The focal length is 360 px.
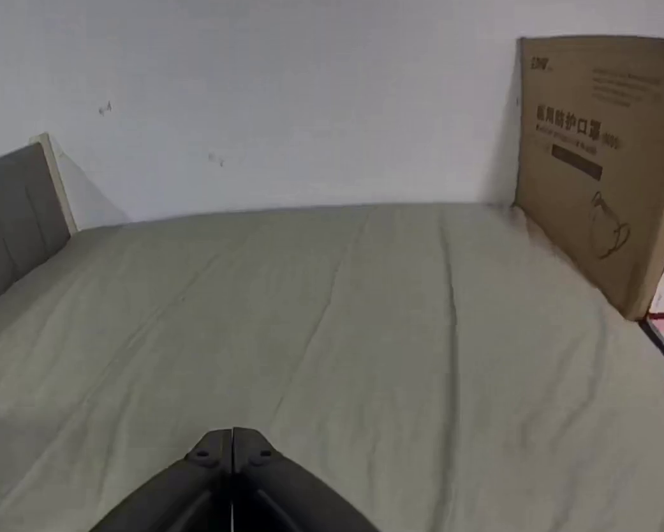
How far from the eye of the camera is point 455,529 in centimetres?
28.6

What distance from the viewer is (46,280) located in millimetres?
745

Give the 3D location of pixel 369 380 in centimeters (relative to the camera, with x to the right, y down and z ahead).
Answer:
(5.4, 14.8, 46.8)

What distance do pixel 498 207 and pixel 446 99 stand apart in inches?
13.62

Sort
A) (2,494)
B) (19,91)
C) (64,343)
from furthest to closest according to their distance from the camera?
(19,91), (64,343), (2,494)

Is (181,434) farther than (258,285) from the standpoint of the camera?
No

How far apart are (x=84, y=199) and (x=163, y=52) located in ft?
1.929

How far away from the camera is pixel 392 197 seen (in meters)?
1.090

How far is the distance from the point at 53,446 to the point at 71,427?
0.039 m

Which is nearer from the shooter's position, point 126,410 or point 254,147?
point 126,410

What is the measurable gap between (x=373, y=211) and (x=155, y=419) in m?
0.785

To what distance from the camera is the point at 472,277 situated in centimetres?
69.3

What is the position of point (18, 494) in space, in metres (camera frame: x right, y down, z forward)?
(-0.354, 0.280, 0.255)

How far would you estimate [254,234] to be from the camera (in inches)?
35.98

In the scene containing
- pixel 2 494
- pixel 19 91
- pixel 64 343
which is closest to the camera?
pixel 2 494

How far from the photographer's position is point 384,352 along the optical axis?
0.517 metres

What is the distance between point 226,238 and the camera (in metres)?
0.898

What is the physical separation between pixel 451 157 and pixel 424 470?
0.904 metres

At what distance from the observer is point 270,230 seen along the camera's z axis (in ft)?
3.033

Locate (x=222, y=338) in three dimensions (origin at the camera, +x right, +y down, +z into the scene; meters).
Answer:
(-0.171, 0.115, 0.546)

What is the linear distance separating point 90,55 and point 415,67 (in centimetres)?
96.0

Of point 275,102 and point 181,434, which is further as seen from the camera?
point 275,102

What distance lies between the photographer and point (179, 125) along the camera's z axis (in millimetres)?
957
